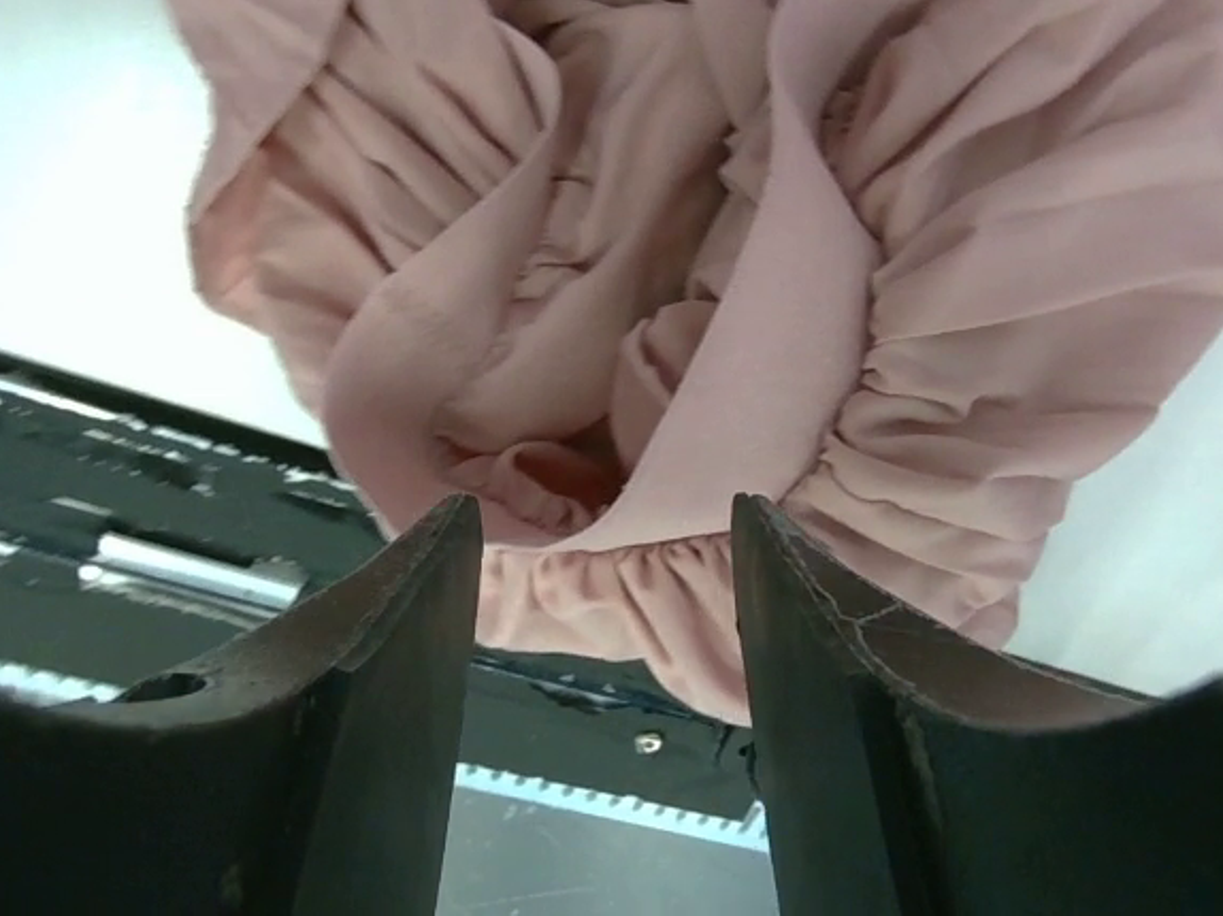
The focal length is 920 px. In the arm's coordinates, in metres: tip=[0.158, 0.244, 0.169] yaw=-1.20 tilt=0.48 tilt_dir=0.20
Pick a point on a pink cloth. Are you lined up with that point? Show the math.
Pink cloth: pixel (721, 192)
Where the gripper would land: (570, 302)
Error right in the picture ≈ 0.039 m
Error up in the picture ≈ 0.030 m
Picture right, in the arm's axes = (cos(yaw), sin(yaw)) = (cos(-1.20), sin(-1.20)) = (0.362, -0.932)
Picture up, in the arm's axes = (-sin(yaw), cos(yaw)) = (0.932, 0.362)
Move = error right × picture right + error up × picture up = 0.039 × (0.362, -0.932) + 0.030 × (0.932, 0.362) = (0.042, -0.025) m
Target = tip + move = (0.158, 0.244) + (0.042, -0.025) = (0.200, 0.219) m
Length of the move = √(0.042² + (-0.025)²) = 0.049 m
Lined up (within 0.02 m)? 0.049 ≥ 0.02, so no
